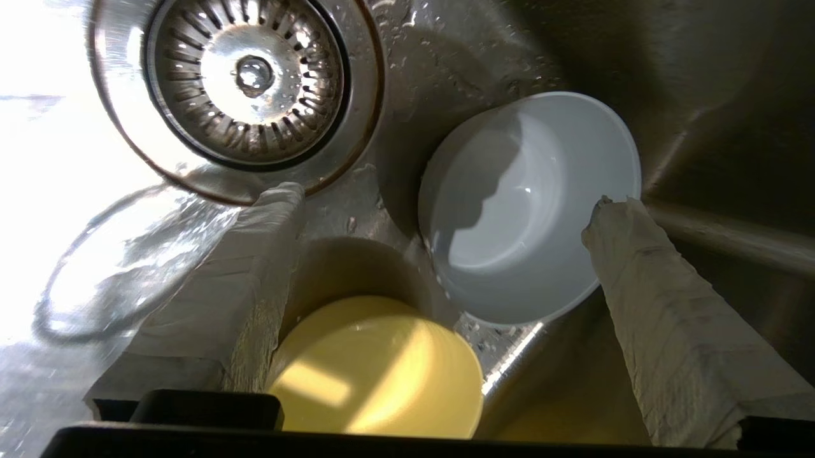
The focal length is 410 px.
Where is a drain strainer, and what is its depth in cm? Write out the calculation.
Pixel: (246, 79)
Edge pixels: (150, 83), (344, 83)
Apparent span = 344 - 150 = 194 px
True span ≈ 8.4 cm
Depth = focal length * true span / apparent span = 410 * 8.4 / 194 = 17.8 cm
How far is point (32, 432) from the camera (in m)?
0.190
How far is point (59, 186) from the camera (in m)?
0.170
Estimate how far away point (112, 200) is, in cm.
17.9
